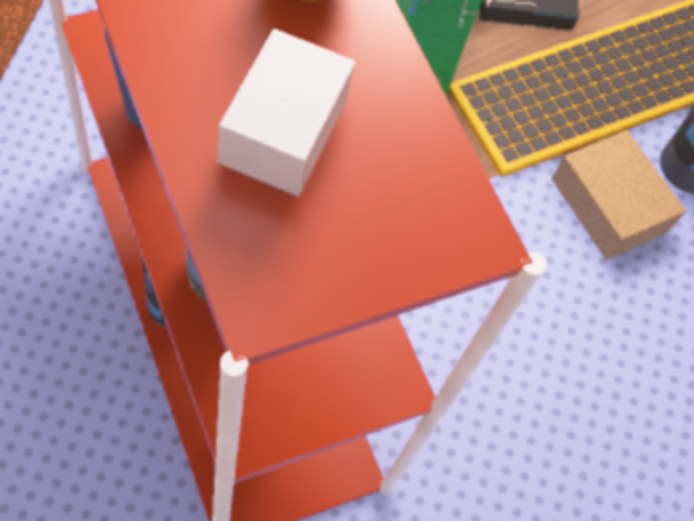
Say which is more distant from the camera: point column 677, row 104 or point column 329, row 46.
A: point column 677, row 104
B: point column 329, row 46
A
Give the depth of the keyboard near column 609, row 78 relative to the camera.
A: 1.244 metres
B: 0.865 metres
A
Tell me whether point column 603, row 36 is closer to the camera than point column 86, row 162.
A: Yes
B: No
B
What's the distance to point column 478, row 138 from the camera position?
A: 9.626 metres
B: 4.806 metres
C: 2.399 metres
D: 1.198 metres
D
